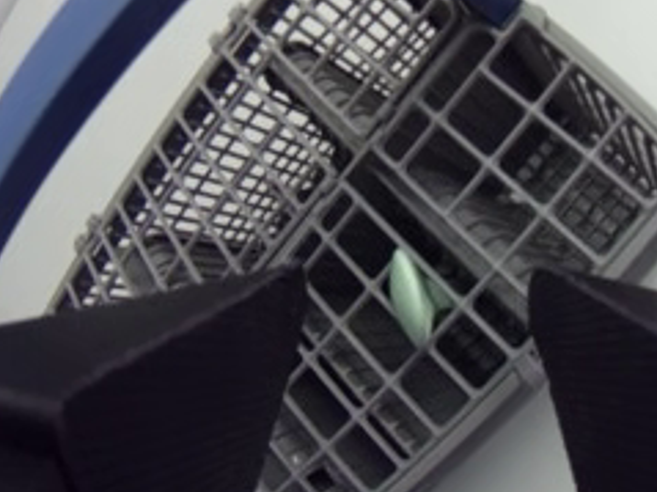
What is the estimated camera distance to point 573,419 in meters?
0.092

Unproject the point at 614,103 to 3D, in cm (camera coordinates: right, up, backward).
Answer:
(6.8, 3.3, -13.4)

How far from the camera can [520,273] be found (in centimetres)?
14.6

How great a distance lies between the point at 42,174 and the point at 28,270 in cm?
42.7

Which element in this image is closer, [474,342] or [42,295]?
[474,342]

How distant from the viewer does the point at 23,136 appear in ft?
0.311

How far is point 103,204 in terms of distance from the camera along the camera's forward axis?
427mm

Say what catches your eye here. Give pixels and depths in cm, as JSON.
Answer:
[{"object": "basket", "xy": [498, 152], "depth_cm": 15.0}, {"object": "blue handle", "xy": [127, 28], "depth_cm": 9.1}]

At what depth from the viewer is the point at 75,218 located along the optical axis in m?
0.445

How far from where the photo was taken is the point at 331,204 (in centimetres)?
17.5

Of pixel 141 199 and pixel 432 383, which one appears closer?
pixel 432 383

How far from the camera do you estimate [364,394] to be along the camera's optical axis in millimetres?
168

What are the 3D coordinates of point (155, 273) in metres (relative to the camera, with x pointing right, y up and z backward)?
(-0.062, -0.011, -0.218)

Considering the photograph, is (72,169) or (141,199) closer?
(141,199)

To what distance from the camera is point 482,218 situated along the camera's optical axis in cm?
15.6

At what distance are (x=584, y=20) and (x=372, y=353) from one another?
187mm

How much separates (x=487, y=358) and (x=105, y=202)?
342mm

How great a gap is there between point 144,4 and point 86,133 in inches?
15.57
